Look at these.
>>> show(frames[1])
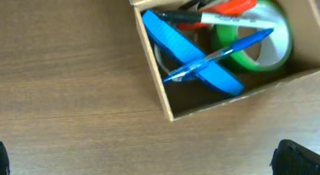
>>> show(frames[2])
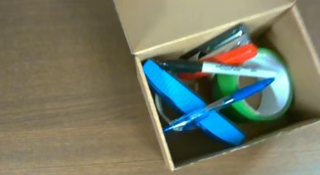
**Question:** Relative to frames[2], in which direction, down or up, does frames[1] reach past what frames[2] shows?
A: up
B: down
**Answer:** B

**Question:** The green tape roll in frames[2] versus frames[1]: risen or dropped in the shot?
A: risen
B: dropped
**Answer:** B

